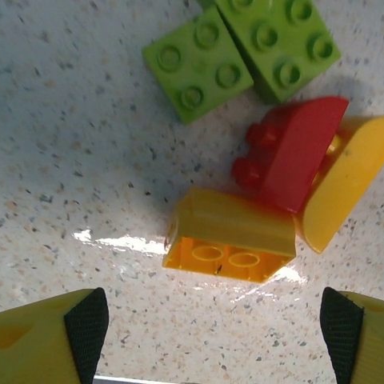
### Estimate the sideways and vertical offset of the legos located at (231, 240) from the gripper's line of sight. Use cm. Number only. Use signs: + is left and down.
-0.6, -0.4

### What's the distance to the legos located at (231, 240) from the camera position, in cm? Number only.
11.6

